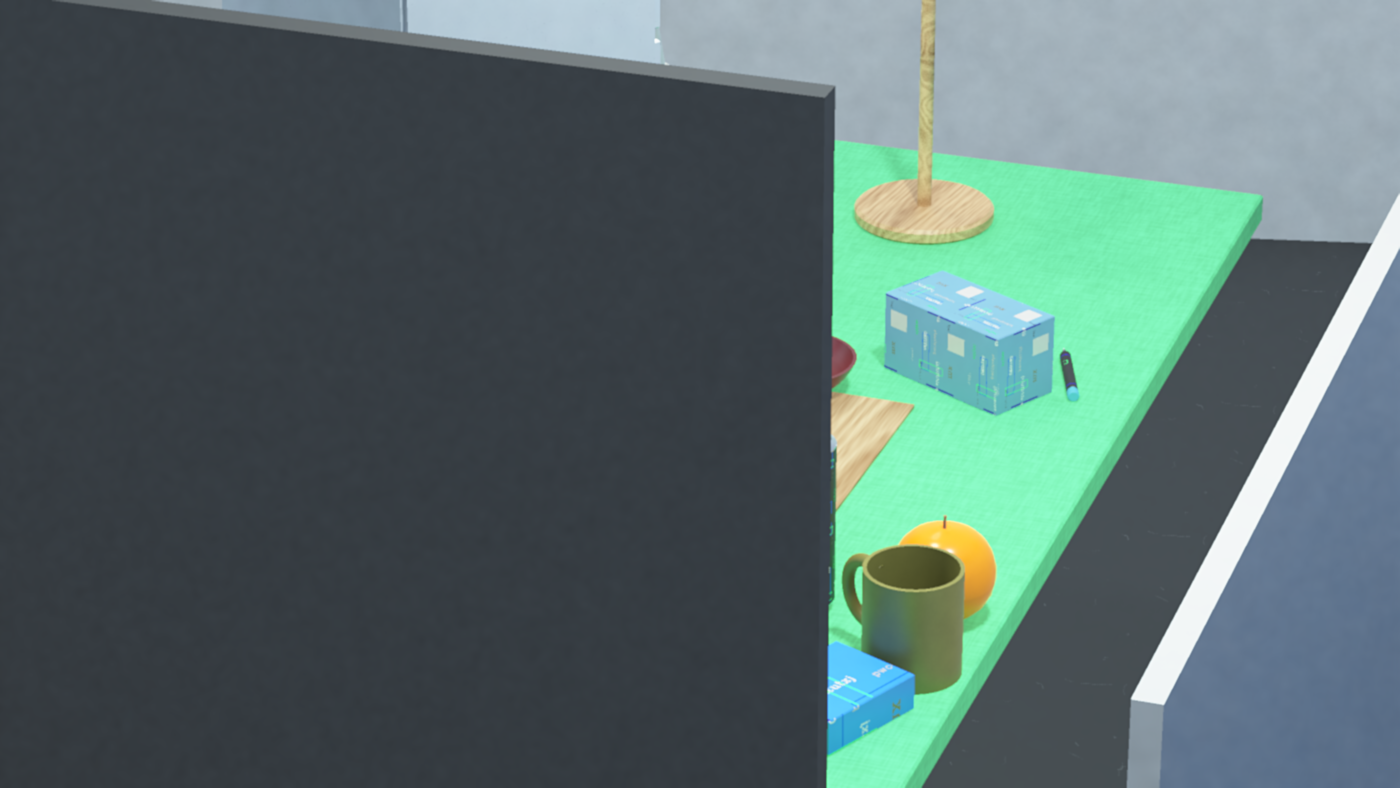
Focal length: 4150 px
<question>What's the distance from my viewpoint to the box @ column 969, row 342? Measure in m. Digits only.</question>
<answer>3.34</answer>
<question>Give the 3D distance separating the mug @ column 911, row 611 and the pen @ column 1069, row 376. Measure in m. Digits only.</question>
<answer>0.54</answer>
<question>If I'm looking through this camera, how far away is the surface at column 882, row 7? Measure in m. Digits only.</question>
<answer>5.43</answer>
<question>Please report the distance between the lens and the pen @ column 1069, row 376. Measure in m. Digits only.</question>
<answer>3.39</answer>
